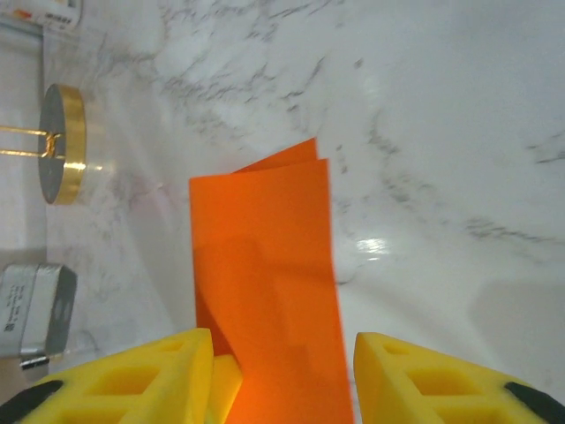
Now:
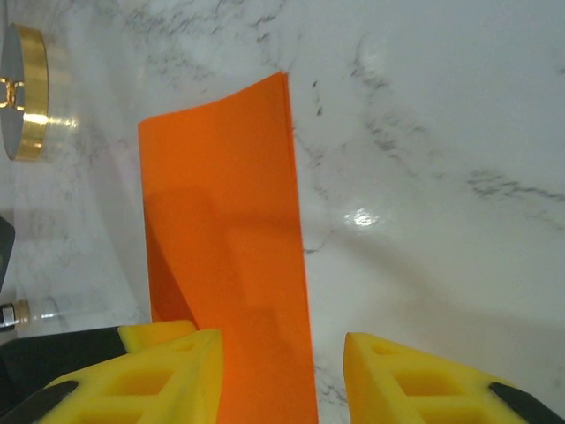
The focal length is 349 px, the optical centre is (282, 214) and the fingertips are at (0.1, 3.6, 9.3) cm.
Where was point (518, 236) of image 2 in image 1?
[508, 269]
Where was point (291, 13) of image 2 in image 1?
[317, 90]
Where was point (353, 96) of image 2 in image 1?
[372, 159]
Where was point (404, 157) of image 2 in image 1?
[415, 207]
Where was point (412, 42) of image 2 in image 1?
[418, 119]
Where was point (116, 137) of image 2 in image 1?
[156, 184]
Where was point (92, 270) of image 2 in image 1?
[131, 304]
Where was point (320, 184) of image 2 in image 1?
[347, 228]
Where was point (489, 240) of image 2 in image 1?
[486, 273]
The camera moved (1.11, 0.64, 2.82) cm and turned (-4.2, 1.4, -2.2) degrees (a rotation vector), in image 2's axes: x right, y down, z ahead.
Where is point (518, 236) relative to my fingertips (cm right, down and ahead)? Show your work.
Match in image 1: (508, 269)
Lens distortion: small
With the camera's turn undone = (508, 269) rotated by (4.2, -1.4, 2.2) degrees = (492, 251)
Disparity in x = 492 - 518 = -26 px
Pixels from centre = 492 - 282 = 210 px
Depth = (focal length * move right - pixels from centre * move ahead) / disparity = (349 * 1.11 - 210 * 2.82) / (-26) = (387.39 - 592.2) / (-26) = -204.81 / (-26) = 7.9 cm
Right of the camera = (x - centre x) * depth / focal length = (518 - 282) * 7.9 / 349 = 5.3 cm
Down from the camera = (y - centre y) * depth / focal length = (236 - 214) * 7.9 / 349 = 0.5 cm
From the fingertips = (right, down, depth) - fingertips = (5.3, 0.5, 7.9) - (0.1, 3.6, 9.3) = (5.2, -3.1, -1.4) cm
Would closing now pinch that exact spot? no
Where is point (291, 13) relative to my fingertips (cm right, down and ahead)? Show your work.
Match in image 1: (317, 90)
Lens distortion: small
With the camera's turn undone = (317, 90) rotated by (4.2, -1.4, 2.2) degrees = (315, 62)
Disparity in y = 62 - 13 = 49 px
Pixels from centre = 62 - 214 = -152 px
Depth = (focal length * move down - pixels from centre * move ahead) / disparity = (349 * 0.64 - (-152) * 2.82) / 49 = (223.36 - (-428.64)) / 49 = 652 / 49 = 13.3 cm
Right of the camera ~ 0.4 cm
Down from the camera ~ -7.8 cm
From the fingertips = (right, down, depth) - fingertips = (0.4, -7.8, 13.3) - (0.1, 3.6, 9.3) = (0.3, -11.4, 4.0) cm
Would closing now pinch that exact spot? no
